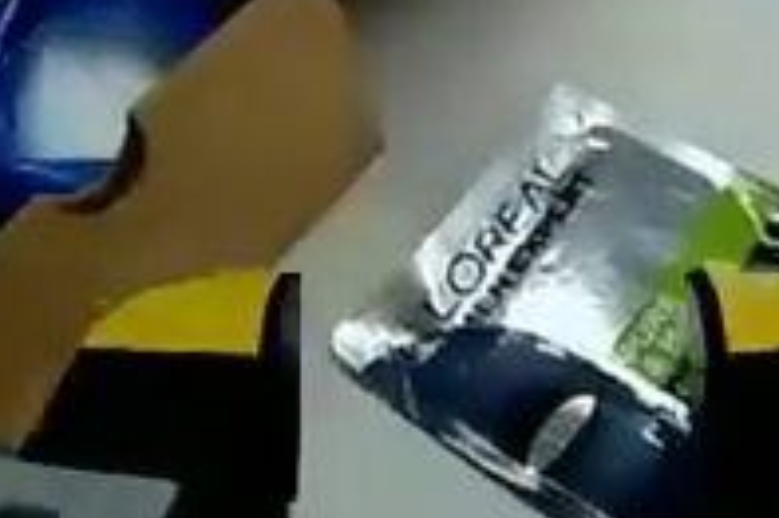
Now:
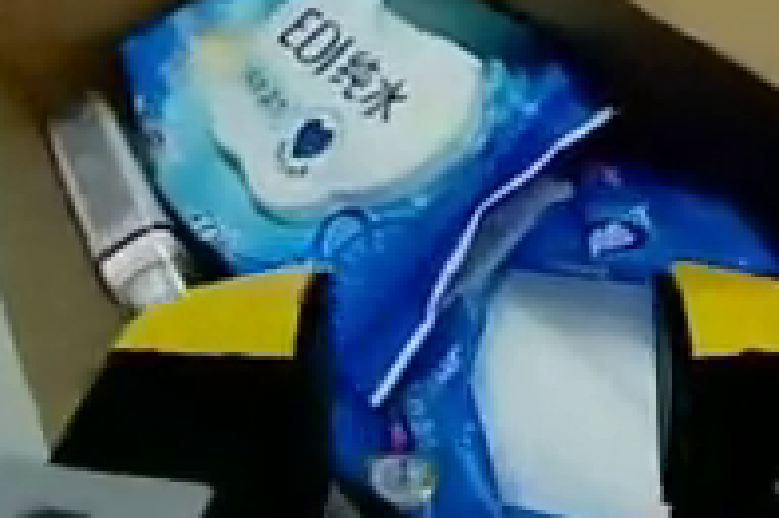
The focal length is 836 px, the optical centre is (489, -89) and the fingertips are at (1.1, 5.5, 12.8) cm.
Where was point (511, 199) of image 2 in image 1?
out of view
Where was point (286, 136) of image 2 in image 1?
out of view
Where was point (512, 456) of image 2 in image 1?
[37, 131]
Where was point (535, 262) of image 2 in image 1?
[60, 11]
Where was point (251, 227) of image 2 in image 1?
out of view
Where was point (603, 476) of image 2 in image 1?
[86, 135]
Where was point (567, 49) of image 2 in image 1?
out of view
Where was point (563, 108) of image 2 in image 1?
out of view
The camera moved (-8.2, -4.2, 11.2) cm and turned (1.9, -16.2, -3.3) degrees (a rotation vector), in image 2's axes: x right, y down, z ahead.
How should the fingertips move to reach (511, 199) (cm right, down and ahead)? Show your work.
Match in image 1: out of view, so can't triangulate
Depth by eye ≈ 19.4 cm
Right of the camera ≈ 0.6 cm
Down from the camera ≈ 7.0 cm
From the fingertips = (right, down, depth) − fingertips = (0.6, 7.0, 19.4) − (1.1, 5.5, 12.8) = (-0.5, 1.5, 6.6) cm
Between the fingers? no
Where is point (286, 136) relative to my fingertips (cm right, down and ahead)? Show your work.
Match in image 1: out of view, so can't triangulate
Depth by eye ≈ 23.7 cm
Right of the camera ≈ -6.0 cm
Down from the camera ≈ 6.7 cm
From the fingertips = (right, down, depth) − fingertips = (-6.0, 6.7, 23.7) − (1.1, 5.5, 12.8) = (-7.1, 1.2, 10.9) cm
Between the fingers? no
